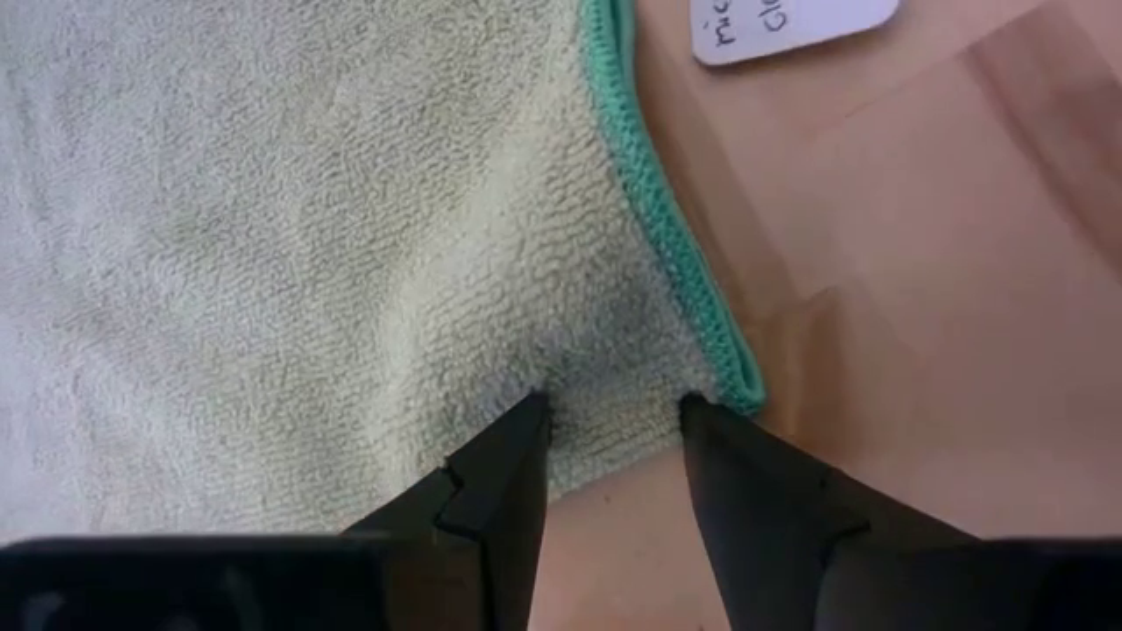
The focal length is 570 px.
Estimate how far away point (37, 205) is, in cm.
18.4
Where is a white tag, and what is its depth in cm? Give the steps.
Pixel: (789, 27)
Edges: (691, 33), (859, 33)
Size in pixels = 859 - 691 = 168 px
Physical size ≈ 3.2 cm
Depth = focal length * physical size / size in pixels = 570 * 3.2 / 168 = 10.9 cm
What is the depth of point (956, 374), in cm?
10.7
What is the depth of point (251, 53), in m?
0.158
